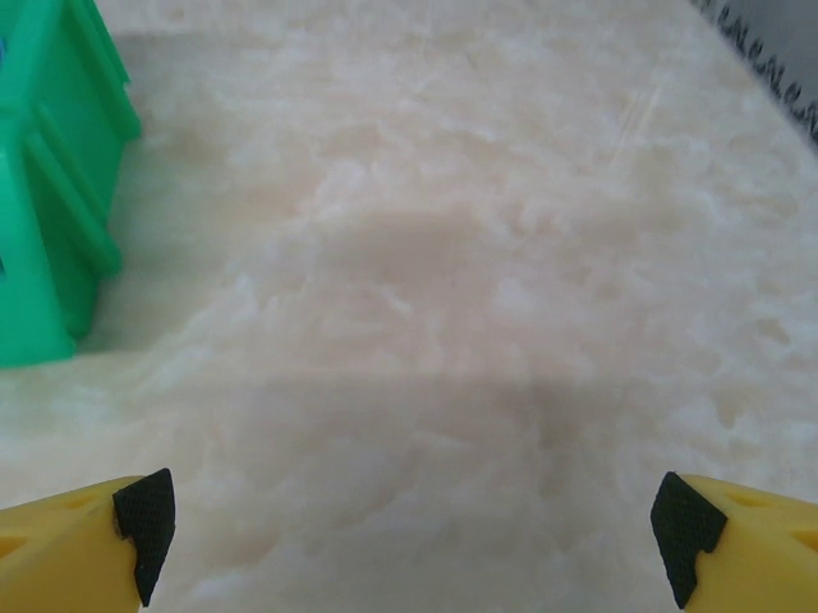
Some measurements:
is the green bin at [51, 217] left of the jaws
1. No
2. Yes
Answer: 2
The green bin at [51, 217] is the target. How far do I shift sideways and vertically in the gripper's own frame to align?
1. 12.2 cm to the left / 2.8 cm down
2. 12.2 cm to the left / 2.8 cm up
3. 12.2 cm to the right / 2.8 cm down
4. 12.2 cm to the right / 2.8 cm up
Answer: 2
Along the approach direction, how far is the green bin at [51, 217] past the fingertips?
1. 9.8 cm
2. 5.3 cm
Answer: 1
